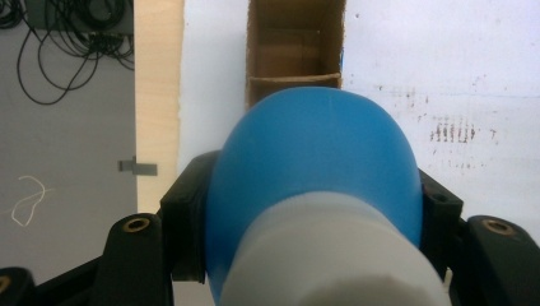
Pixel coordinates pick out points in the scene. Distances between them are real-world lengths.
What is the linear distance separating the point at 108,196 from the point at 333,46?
3.995 feet

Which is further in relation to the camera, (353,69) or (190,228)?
(353,69)

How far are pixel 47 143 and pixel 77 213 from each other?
0.330 meters

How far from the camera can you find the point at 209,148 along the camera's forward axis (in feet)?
1.561

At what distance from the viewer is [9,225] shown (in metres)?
1.240

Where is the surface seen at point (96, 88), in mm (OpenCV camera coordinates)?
(-723, -269, 1137)

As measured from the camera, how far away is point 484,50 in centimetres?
43.4

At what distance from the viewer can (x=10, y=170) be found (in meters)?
1.205

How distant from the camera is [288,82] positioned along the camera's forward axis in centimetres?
29.9

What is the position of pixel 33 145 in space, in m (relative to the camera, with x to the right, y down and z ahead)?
(-1.028, -0.032, 1.189)

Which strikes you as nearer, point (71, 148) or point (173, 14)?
point (173, 14)

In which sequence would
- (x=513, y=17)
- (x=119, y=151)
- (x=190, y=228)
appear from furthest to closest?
(x=119, y=151) > (x=513, y=17) > (x=190, y=228)

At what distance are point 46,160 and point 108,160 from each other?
28.3 cm

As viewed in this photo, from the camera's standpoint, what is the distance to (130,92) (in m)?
1.133

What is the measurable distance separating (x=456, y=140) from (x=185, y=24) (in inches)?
19.15

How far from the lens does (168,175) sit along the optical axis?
495 millimetres

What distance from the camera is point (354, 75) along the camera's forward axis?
0.446 meters

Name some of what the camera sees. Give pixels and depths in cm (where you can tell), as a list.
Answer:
- bottle (319, 158)
- box (296, 58): 43.6 cm
